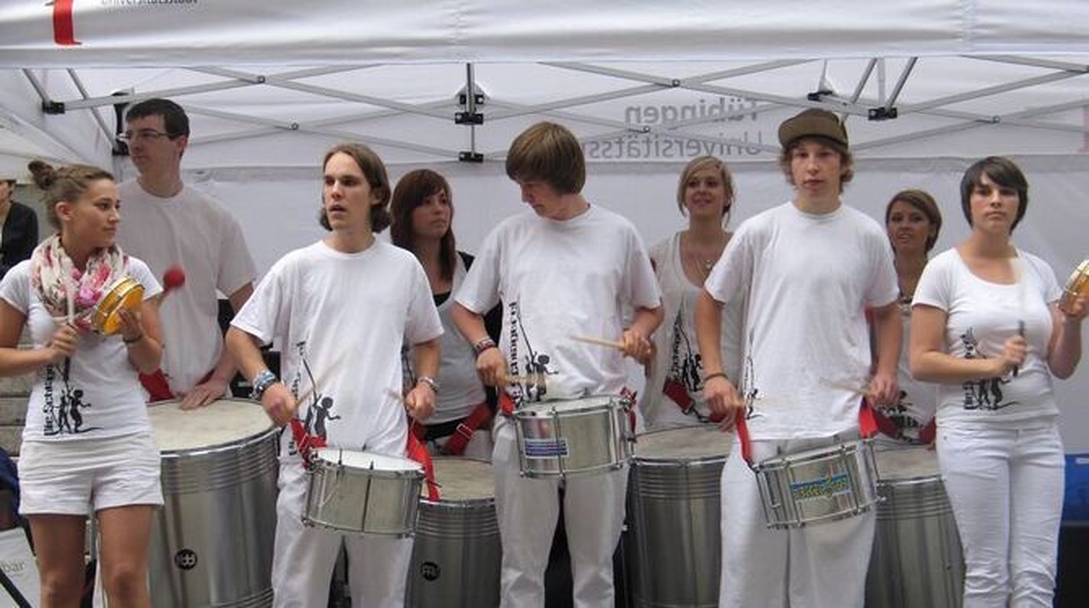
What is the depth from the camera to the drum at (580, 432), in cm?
412.9
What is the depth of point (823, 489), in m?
4.004
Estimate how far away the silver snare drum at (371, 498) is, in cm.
385.7
